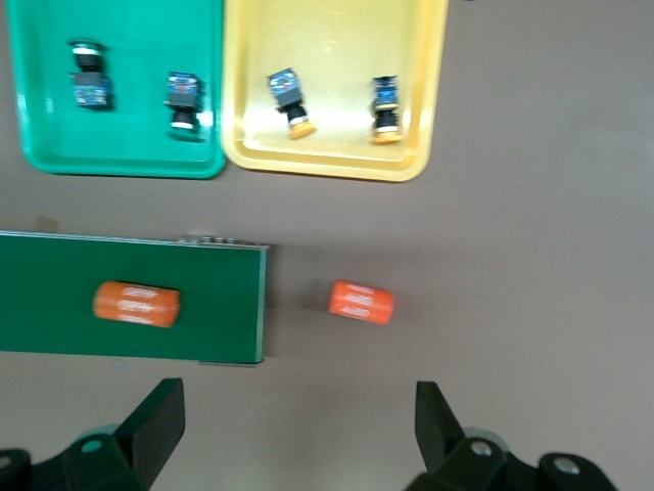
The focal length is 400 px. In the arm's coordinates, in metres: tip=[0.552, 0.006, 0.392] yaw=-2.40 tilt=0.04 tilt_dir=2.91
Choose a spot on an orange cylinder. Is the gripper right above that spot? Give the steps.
Orange cylinder: pixel (126, 302)
Spot straight below the gripper: (312, 247)
Error right in the image ≈ -0.224 m
Error up in the image ≈ -0.051 m
Image right, in the arm's axes = (cos(yaw), sin(yaw)) = (cos(-2.40), sin(-2.40)) = (-0.737, -0.675)
Image up, in the arm's axes = (-sin(yaw), cos(yaw)) = (0.675, -0.737)
Move = error right × image right + error up × image up = -0.224 × (-0.737, -0.675) + (-0.051) × (0.675, -0.737) = (0.131, 0.189) m
Goal = tip + move = (0.552, 0.006) + (0.131, 0.189) = (0.683, 0.195) m
Distance to move = √(0.131² + 0.189²) = 0.230 m
Lined up (within 0.02 m)? 0.230 ≥ 0.02, so no
